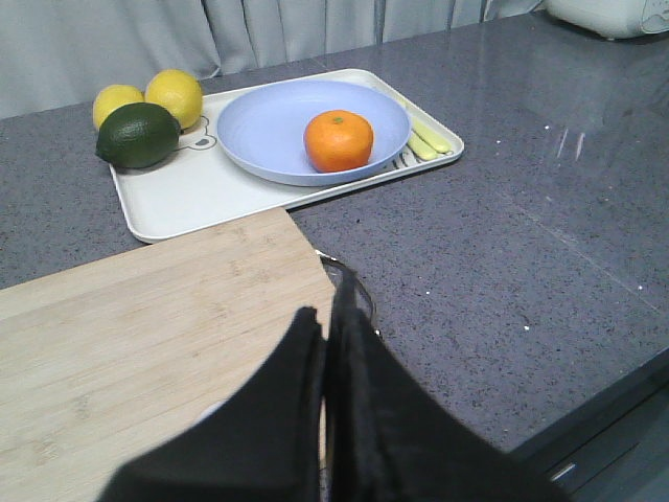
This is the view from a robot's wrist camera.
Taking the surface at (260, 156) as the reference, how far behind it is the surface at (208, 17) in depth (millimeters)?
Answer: 119 mm
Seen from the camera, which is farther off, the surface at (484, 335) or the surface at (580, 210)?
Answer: the surface at (580, 210)
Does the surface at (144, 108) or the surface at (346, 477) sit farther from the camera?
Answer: the surface at (144, 108)
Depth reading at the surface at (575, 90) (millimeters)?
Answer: 735 mm
